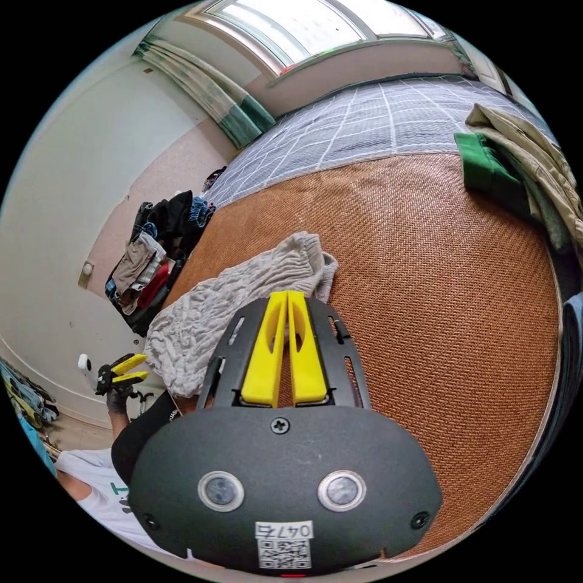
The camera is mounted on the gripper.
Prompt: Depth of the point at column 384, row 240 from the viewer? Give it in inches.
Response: 7.7

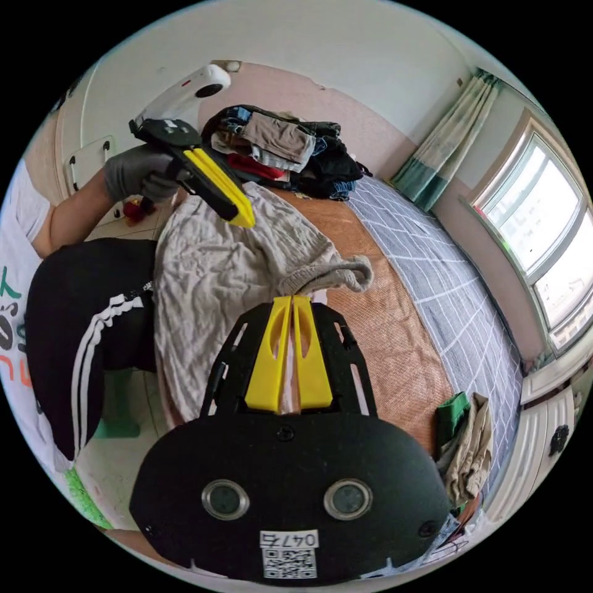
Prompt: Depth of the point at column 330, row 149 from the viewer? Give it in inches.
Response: 18.1

